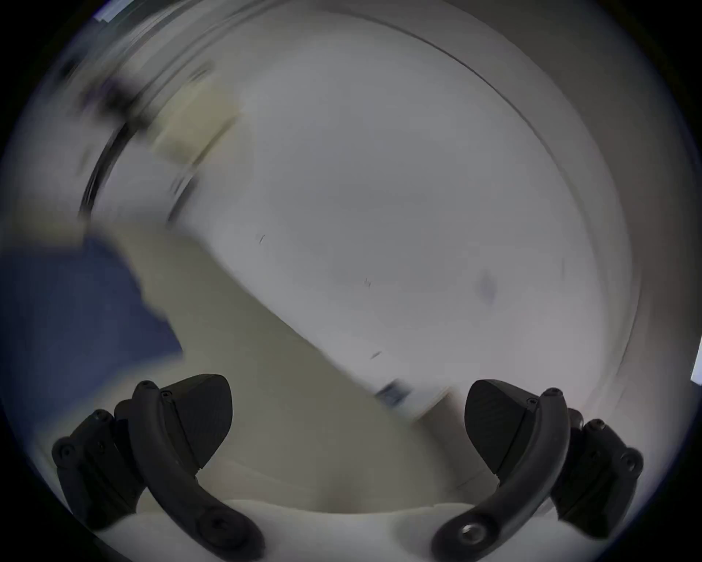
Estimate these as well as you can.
farther from camera (pixel 456,289 vs pixel 413,445):
Pixel 456,289
pixel 298,255 depth value:
43 inches
distance from camera to pixel 385,385:
49 inches
true distance pixel 380,191 to pixel 298,255:
23 inches
pixel 256,120 depth from viewpoint:
38 inches
